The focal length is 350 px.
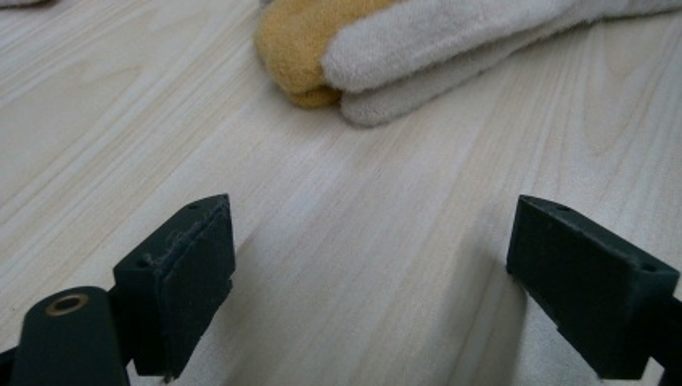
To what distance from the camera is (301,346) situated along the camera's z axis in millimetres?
93

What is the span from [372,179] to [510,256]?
0.05 m

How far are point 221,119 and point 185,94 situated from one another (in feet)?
0.07

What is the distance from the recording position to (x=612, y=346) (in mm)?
62

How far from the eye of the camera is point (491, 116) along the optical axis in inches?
5.08

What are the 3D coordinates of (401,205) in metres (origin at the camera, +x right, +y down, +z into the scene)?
(0.019, 0.004, 0.112)

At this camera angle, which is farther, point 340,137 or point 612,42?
point 612,42

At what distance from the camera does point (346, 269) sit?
10.2 centimetres

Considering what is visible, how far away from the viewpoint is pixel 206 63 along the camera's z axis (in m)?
0.14

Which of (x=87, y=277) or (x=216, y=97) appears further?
(x=216, y=97)

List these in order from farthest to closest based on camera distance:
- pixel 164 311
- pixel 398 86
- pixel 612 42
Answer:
1. pixel 612 42
2. pixel 398 86
3. pixel 164 311

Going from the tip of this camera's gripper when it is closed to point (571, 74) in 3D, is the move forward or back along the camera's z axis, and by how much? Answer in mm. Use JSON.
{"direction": "forward", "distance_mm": 26}

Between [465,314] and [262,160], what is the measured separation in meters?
0.08

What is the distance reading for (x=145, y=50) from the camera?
0.478 ft

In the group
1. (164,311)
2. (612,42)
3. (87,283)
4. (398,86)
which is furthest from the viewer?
(612,42)

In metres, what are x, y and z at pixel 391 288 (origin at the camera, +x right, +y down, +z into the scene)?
(0.014, 0.027, 0.100)

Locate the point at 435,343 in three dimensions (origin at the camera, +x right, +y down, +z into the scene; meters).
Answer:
(0.025, 0.040, 0.093)

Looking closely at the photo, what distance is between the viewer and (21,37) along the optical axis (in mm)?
149

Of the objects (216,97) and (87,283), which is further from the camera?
(216,97)

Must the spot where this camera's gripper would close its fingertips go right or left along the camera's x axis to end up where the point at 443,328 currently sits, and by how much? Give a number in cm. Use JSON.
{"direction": "right", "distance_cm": 1.8}

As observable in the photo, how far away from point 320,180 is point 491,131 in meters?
0.07

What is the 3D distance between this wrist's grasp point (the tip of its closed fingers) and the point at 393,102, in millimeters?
42

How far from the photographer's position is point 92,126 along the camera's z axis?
12.7 cm

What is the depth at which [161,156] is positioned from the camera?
0.12 m

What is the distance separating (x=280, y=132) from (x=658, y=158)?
133 millimetres

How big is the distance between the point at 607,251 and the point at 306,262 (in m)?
0.07

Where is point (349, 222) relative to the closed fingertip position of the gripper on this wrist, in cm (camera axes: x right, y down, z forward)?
(-0.7, 0.2, -0.4)
